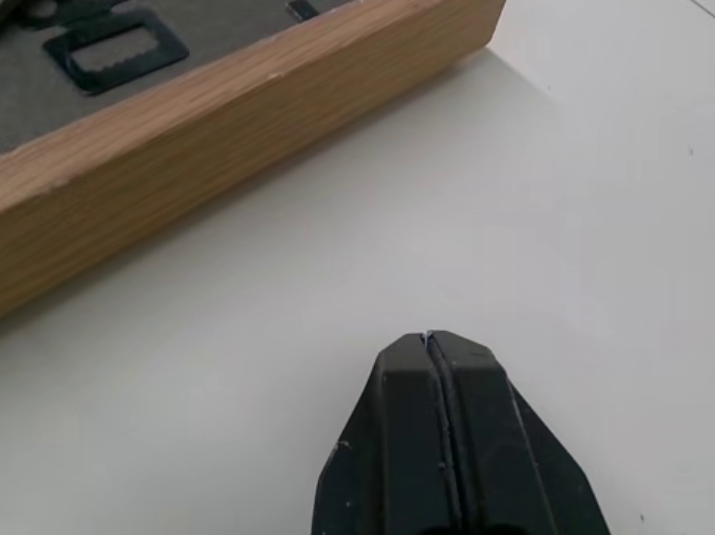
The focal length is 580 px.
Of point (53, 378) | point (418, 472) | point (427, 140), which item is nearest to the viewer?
point (418, 472)

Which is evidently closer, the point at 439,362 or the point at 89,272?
the point at 439,362

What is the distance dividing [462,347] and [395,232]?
0.172 ft

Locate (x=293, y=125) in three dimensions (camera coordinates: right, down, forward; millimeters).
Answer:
(-14, -31, 129)

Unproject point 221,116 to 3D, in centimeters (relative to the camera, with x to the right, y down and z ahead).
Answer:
(-2.6, -2.9, 11.4)

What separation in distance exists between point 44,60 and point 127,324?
0.06 meters

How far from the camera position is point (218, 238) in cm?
12.5

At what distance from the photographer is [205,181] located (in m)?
0.12

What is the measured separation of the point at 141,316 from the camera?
0.11 m

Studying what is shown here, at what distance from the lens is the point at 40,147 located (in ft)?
0.33

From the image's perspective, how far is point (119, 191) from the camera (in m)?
0.11

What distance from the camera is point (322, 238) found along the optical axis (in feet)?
0.42

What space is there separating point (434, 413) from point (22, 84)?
10.6cm

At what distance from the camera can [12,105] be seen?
11.5 centimetres

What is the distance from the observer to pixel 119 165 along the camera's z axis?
104 millimetres

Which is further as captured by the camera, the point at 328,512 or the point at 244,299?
the point at 244,299

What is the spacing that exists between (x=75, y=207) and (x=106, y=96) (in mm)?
31

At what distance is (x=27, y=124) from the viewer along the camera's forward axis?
11.4cm

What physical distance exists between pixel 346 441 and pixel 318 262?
61 millimetres

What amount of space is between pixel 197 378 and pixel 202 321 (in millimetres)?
12

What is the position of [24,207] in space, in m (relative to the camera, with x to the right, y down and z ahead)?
(-0.054, -0.010, 0.095)

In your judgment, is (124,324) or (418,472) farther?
(124,324)

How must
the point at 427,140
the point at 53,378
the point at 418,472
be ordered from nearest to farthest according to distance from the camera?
the point at 418,472 < the point at 53,378 < the point at 427,140
